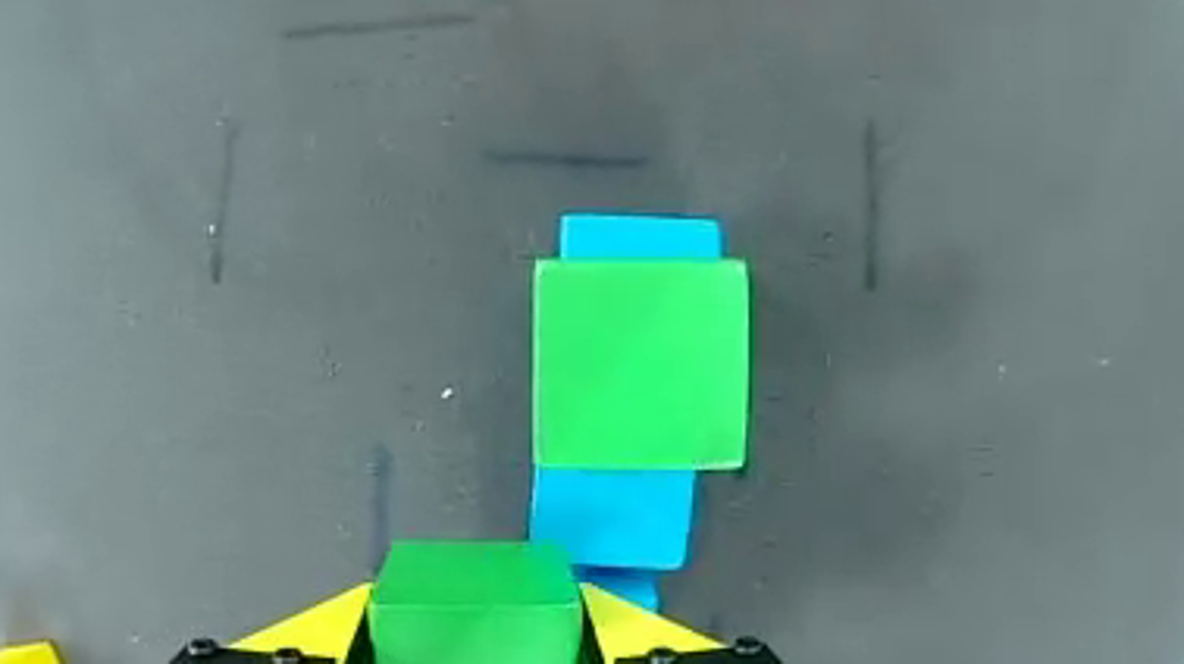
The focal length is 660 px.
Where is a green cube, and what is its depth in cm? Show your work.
Location: (643, 342)
Edge pixels: (534, 364), (747, 364)
Size in pixels = 747 - 534 = 213 px
Actual size ≈ 3.0 cm
Depth = focal length × actual size / size in pixels = 660 × 3.0 / 213 = 9.3 cm
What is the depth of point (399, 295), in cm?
15.4
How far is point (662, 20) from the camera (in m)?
0.145
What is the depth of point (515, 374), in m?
0.151
